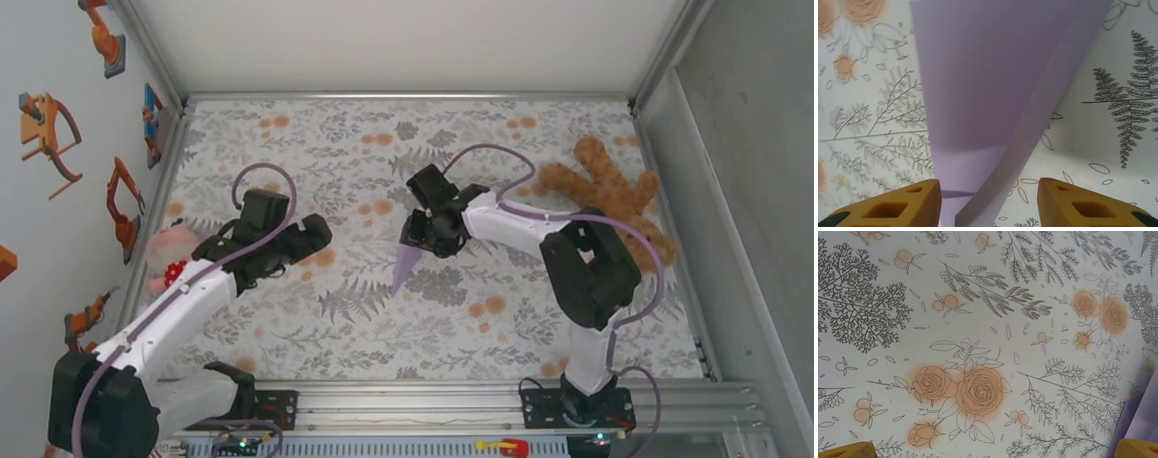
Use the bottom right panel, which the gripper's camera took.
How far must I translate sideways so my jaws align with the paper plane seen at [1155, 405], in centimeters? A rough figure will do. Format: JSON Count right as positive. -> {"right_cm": 19}
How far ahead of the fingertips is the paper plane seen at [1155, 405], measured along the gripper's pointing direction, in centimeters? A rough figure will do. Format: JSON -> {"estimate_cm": 16}
